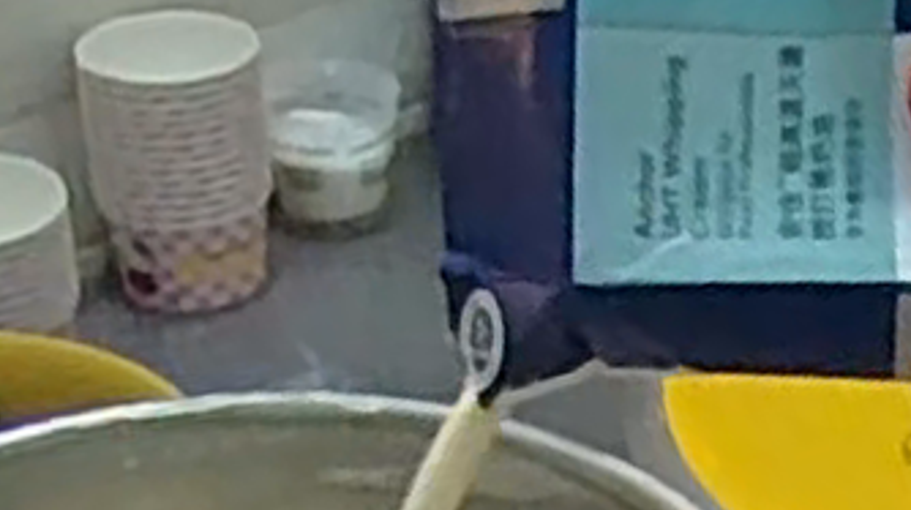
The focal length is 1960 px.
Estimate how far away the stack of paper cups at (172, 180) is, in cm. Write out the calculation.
Endpoints: (162, 9), (190, 314)
Actual size ~ 14.9 cm
Size in the image = sqrt((190 - 162)**2 + (314 - 9)**2) = 306 px
Depth = focal length * actual size / size in the image = 1960 * 14.9 / 306 = 95.4 cm
